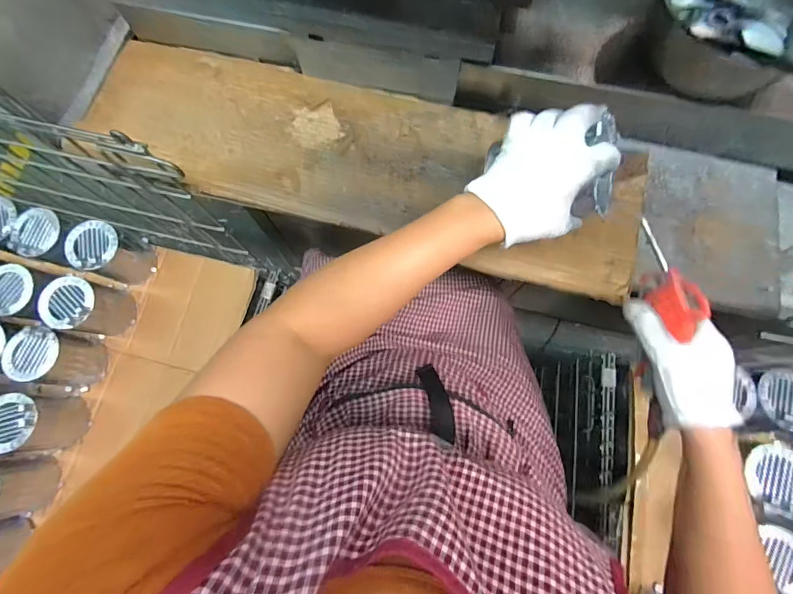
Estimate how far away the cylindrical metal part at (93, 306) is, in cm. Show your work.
Edges: (37, 300), (136, 312)
True size ≈ 18.0 cm
Size in the image = √((136 − 37)² + (312 − 300)²) = 100 px
Focal length ≈ 390 px
Distance from the camera = focal length × true size / size in the image = 390 × 18.0 / 100 = 70.2 cm
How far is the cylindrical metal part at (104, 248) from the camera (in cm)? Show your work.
Edges: (64, 238), (156, 265)
True size ≈ 17.6 cm
Size in the image = √((156 − 64)² + (265 − 238)²) = 96 px
Distance from the camera = focal length × true size / size in the image = 390 × 17.6 / 96 = 71.5 cm
